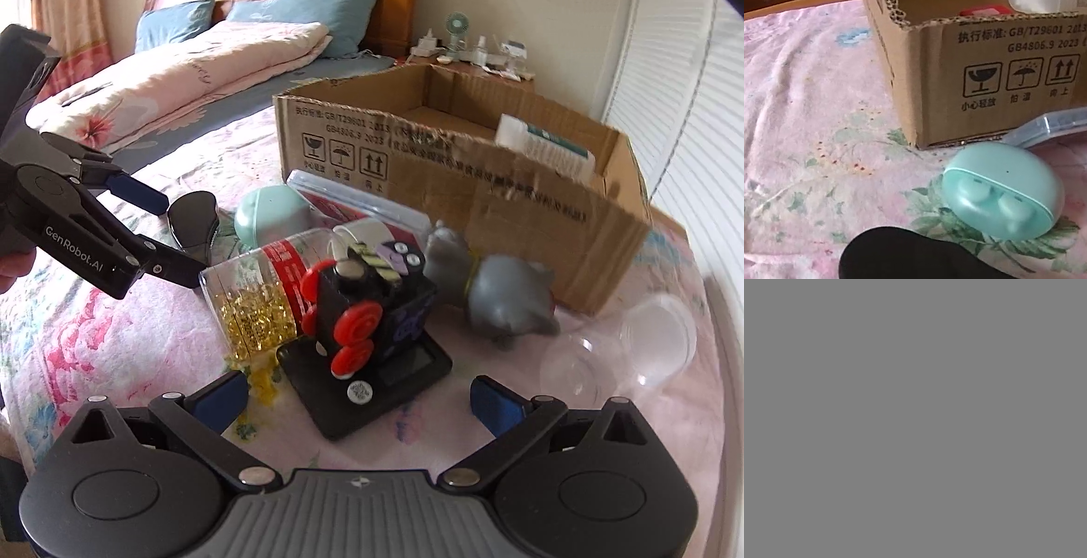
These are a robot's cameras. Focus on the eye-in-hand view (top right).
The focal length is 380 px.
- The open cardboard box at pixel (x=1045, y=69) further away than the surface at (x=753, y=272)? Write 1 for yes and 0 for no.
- 1
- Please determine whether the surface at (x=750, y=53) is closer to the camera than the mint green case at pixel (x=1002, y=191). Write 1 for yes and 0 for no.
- 0
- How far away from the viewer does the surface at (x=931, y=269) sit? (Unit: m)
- 0.147 metres
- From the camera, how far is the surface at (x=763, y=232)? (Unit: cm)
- 17.6 centimetres
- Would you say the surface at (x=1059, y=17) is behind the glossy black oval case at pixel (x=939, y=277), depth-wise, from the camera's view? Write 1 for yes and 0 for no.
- 1
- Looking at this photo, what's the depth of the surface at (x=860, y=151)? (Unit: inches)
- 8.3 inches
